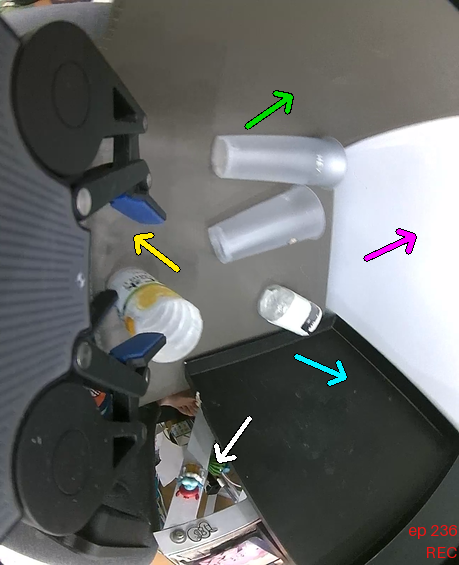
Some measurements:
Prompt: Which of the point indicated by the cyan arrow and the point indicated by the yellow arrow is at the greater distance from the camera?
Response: the point indicated by the cyan arrow

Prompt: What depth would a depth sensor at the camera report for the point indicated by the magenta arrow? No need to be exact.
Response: 33 centimetres

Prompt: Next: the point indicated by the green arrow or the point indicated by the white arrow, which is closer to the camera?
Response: the point indicated by the green arrow

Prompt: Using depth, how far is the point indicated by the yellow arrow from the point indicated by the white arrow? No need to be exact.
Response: 34 centimetres

